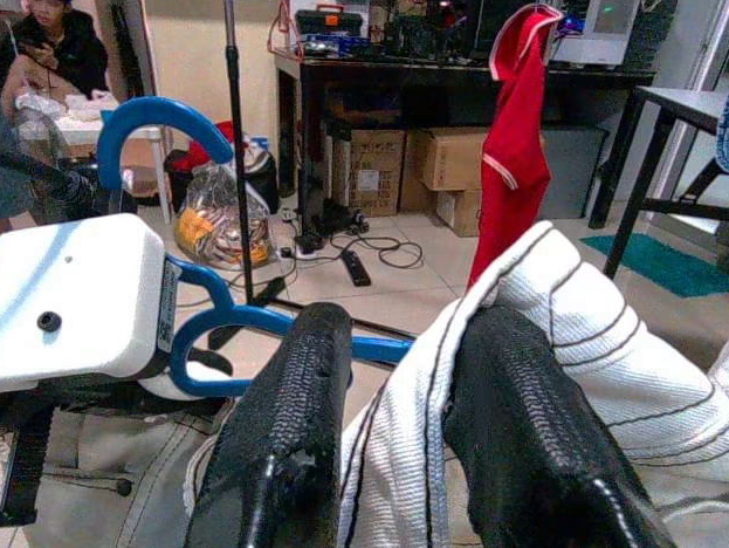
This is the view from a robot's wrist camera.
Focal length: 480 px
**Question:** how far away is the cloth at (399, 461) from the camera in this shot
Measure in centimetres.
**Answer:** Approximately 10 cm

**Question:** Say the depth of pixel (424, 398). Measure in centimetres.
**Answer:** Approximately 10 cm

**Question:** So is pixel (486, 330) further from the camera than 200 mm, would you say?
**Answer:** No

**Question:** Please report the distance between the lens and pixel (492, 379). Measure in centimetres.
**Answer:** Approximately 8 cm

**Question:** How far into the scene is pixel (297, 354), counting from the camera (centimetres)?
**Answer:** Approximately 7 cm

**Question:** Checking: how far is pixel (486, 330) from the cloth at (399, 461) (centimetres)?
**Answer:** Approximately 4 cm

